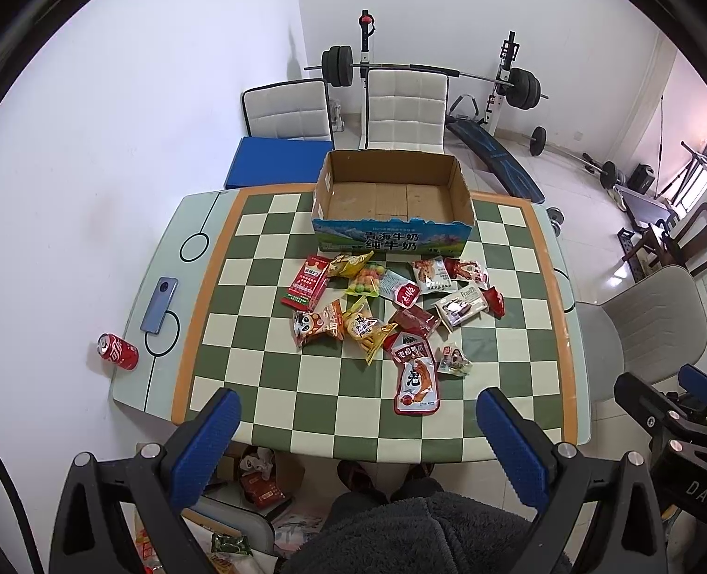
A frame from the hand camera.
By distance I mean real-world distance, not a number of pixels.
spatial distance pixel column 527, row 237 to pixel column 303, row 401 ... 66.1 cm
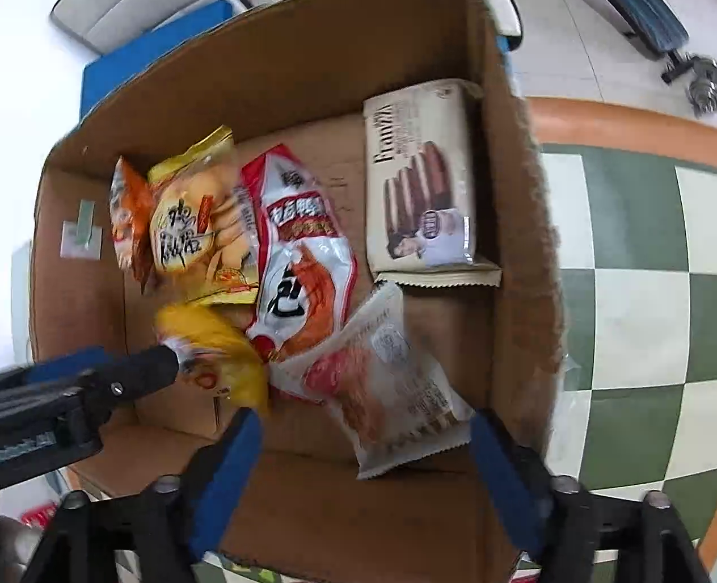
spatial distance pixel column 540, row 239 to pixel column 517, row 302 ... 4.2 cm
